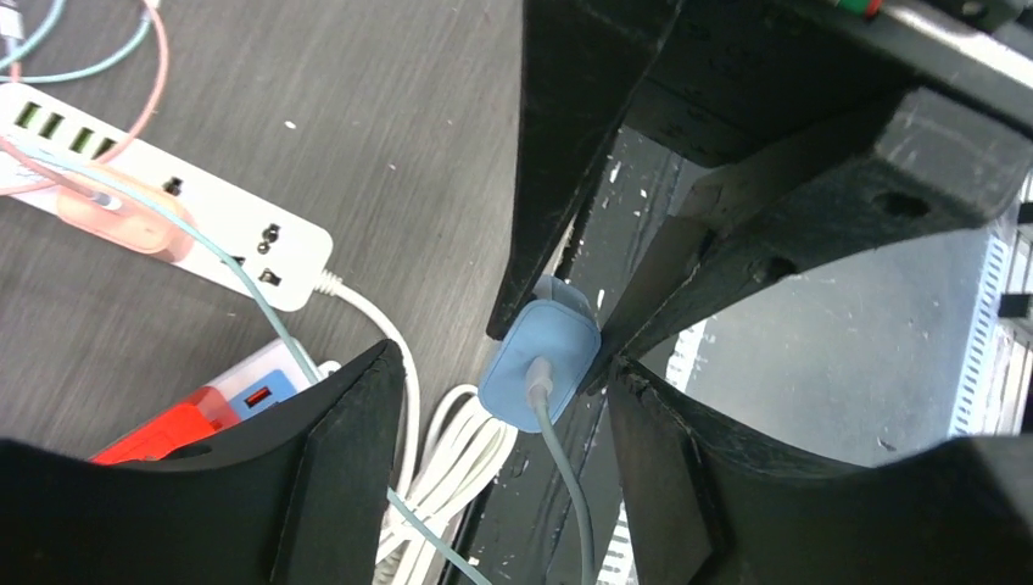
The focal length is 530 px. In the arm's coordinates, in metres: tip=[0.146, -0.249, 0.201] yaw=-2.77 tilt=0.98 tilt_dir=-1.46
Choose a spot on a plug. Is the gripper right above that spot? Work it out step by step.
Plug: pixel (105, 213)
Spot straight below the gripper: (398, 340)
Offset right in the picture: about -0.131 m
Offset up in the picture: about 0.054 m
Picture right, in the arm's axes = (cos(yaw), sin(yaw)) = (cos(-2.77), sin(-2.77)) = (-0.932, -0.363)
Picture up, in the arm's axes = (-sin(yaw), cos(yaw)) = (0.363, -0.932)
Move = offset right * picture right + offset up * picture up = -0.131 * (-0.932, -0.363) + 0.054 * (0.363, -0.932) = (0.142, -0.003) m
Goal = tip + move = (0.146, -0.249) + (0.142, -0.003) = (0.288, -0.252) m
Length of the move = sqrt(0.142^2 + (-0.003)^2) = 0.142 m
Lined up (within 0.02 m)? 0.142 >= 0.02, so no
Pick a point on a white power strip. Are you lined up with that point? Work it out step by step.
White power strip: pixel (40, 121)
Spot straight below the gripper: (398, 340)
Offset right in the picture: about -0.169 m
Offset up in the picture: about 0.102 m
Picture right, in the arm's axes = (cos(yaw), sin(yaw)) = (cos(-2.77), sin(-2.77)) = (-0.932, -0.363)
Picture up, in the arm's axes = (-sin(yaw), cos(yaw)) = (0.363, -0.932)
Move = offset right * picture right + offset up * picture up = -0.169 * (-0.932, -0.363) + 0.102 * (0.363, -0.932) = (0.195, -0.034) m
Goal = tip + move = (0.146, -0.249) + (0.195, -0.034) = (0.341, -0.283) m
Length of the move = sqrt(0.195^2 + (-0.034)^2) = 0.198 m
Lined up (within 0.02 m)? 0.198 >= 0.02, so no
